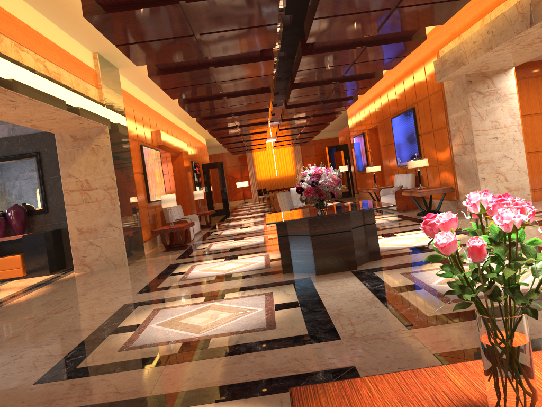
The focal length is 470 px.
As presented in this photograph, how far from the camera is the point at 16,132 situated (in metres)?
10.1

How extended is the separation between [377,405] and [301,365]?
181 cm

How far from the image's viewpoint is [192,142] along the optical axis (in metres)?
21.2

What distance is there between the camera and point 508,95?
29.3 ft

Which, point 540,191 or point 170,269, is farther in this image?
point 540,191

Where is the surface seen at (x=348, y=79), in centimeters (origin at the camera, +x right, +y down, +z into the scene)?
(181, -244, 1092)

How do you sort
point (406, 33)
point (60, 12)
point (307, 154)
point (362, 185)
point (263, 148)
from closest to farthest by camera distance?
1. point (60, 12)
2. point (406, 33)
3. point (362, 185)
4. point (263, 148)
5. point (307, 154)

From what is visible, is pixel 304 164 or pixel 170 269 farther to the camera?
pixel 304 164

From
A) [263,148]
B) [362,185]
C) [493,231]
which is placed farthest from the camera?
[263,148]

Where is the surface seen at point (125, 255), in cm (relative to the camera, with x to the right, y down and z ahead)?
(-282, 137, 911)

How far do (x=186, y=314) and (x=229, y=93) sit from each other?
22.6ft

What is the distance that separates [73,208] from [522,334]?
9.11 metres

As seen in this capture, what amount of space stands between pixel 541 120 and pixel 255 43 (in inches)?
270

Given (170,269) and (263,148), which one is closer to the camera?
(170,269)

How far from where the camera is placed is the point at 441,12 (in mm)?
6709

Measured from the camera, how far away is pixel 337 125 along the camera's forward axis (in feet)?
98.4

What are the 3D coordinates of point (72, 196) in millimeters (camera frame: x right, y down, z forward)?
(-3849, 235, 9082)

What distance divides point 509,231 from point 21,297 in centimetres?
779

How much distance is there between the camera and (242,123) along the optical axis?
15.6 meters

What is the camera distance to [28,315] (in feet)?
19.2

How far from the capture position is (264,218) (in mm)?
16268

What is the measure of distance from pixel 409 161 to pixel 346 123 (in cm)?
1953

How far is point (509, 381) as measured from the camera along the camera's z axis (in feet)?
3.76
